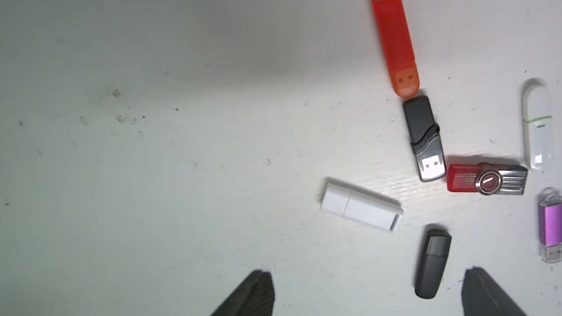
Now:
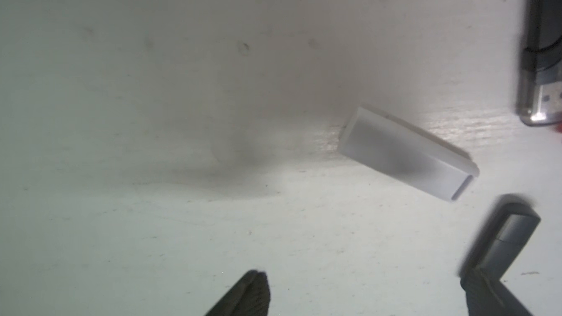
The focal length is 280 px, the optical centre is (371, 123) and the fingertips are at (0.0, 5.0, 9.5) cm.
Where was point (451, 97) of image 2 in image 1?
[379, 171]
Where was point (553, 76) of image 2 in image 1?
[426, 154]
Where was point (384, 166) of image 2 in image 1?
[347, 215]
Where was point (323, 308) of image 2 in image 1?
out of view
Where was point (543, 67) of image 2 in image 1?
[419, 151]
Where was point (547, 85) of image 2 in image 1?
[425, 159]
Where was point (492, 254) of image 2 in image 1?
[428, 266]
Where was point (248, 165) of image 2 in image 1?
[272, 223]
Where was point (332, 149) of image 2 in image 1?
[317, 208]
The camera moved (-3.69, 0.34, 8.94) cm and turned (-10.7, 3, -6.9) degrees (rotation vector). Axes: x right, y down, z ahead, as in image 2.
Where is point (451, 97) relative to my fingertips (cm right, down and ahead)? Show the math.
Same point in image 1: (379, 171)
Lens distortion: small
Without the rotation = (379, 171) rotated by (10.7, -3, 6.9) degrees = (362, 118)
Disparity in x = 362 - 451 = -89 px
Pixels from centre = 362 - 371 = -9 px
Depth = (focal length * move right - pixels from centre * move ahead) / disparity = (280 * (-3.69) - (-9) * 8.94) / (-89) = (-1033.2 - (-80.46)) / (-89) = -952.74 / (-89) = 10.7 cm
Right of the camera = (x - centre x) * depth / focal length = (451 - 371) * 10.7 / 280 = 3.1 cm
Down from the camera = (y - centre y) * depth / focal length = (97 - 123) * 10.7 / 280 = -1.0 cm
From the fingertips = (right, down, depth) - fingertips = (3.1, -1.0, 10.7) - (0.0, 5.0, 9.5) = (3.1, -6.0, 1.2) cm
Is that point where the fingertips would close? no
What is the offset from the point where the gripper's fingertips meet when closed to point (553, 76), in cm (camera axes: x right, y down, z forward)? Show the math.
Same point in image 1: (426, 154)
Lens distortion: small
Without the rotation = (426, 154) rotated by (10.7, -3, 6.9) degrees = (410, 107)
Disparity in x = 410 - 553 = -143 px
Pixels from centre = 410 - 371 = 39 px
Depth = (focal length * move right - pixels from centre * move ahead) / disparity = (280 * (-3.69) - 39 * 8.94) / (-143) = (-1033.2 - 348.66) / (-143) = -1381.86 / (-143) = 9.7 cm
Right of the camera = (x - centre x) * depth / focal length = (553 - 371) * 9.7 / 280 = 6.3 cm
Down from the camera = (y - centre y) * depth / focal length = (76 - 123) * 9.7 / 280 = -1.6 cm
From the fingertips = (right, down, depth) - fingertips = (6.3, -1.6, 9.7) - (0.0, 5.0, 9.5) = (6.3, -6.6, 0.2) cm
Is that point where the fingertips would close? no
